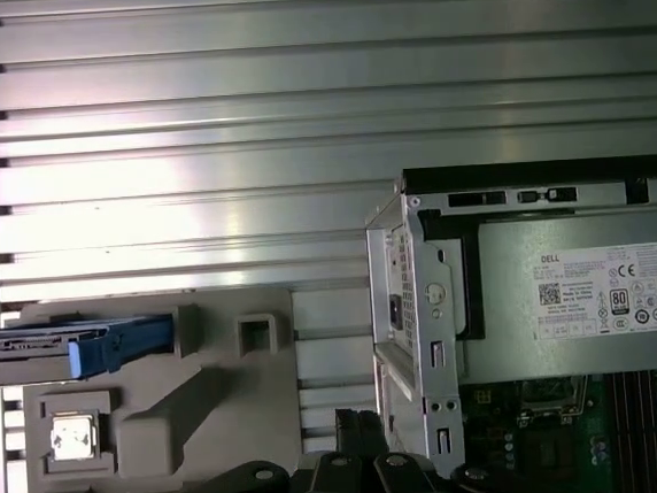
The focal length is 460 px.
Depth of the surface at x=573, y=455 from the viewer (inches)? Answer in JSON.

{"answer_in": 13.7}

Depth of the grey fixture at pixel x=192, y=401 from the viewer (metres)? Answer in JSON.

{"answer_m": 0.281}

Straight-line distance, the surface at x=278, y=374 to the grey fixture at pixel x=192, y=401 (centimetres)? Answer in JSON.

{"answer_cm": 9.2}

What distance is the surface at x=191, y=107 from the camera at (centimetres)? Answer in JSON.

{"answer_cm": 38.1}

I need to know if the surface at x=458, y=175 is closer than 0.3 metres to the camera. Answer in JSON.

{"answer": true}

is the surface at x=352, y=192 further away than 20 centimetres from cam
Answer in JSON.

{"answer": true}

